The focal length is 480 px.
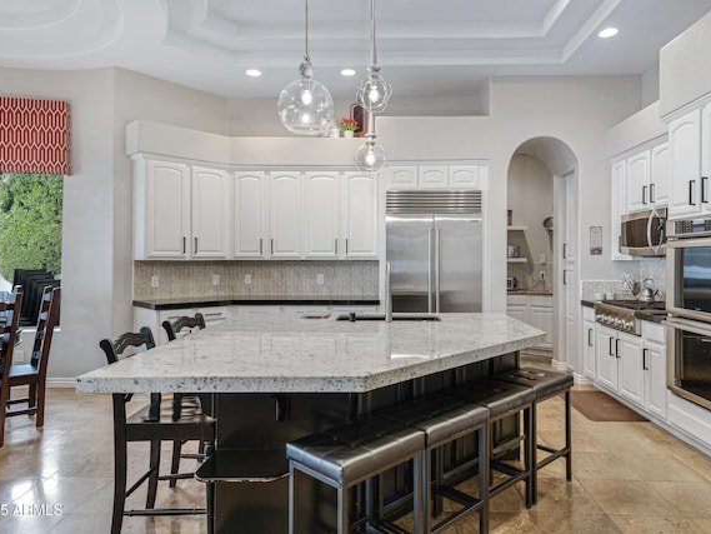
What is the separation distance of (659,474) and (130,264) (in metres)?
4.95

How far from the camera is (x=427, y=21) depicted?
453cm

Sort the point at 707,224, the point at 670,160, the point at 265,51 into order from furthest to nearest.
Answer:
1. the point at 265,51
2. the point at 670,160
3. the point at 707,224

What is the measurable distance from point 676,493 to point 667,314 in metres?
1.28

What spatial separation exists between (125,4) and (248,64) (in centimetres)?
134

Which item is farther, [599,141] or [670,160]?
[599,141]

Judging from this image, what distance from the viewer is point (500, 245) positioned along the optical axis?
16.8 feet

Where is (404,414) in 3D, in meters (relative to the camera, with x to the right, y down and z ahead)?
(0.21, 0.62, 2.03)

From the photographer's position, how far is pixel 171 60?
4.91 metres

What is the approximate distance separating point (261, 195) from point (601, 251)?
3761mm

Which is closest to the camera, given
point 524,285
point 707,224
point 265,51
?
point 707,224

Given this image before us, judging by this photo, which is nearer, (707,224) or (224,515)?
(224,515)

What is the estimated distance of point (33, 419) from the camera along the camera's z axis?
405 cm

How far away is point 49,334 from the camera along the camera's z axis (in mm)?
3834

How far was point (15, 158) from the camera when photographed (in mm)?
4950

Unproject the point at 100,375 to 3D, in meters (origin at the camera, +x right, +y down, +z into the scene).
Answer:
(-0.87, 0.37, 1.68)

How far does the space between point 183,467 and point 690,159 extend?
12.9 ft

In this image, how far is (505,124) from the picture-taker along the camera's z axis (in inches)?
202

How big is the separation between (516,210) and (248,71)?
4143mm

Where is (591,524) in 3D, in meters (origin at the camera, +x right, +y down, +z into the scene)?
(1.18, 1.28, 2.36)

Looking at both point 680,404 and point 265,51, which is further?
point 265,51

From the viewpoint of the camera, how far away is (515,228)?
674 cm

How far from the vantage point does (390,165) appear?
17.1ft
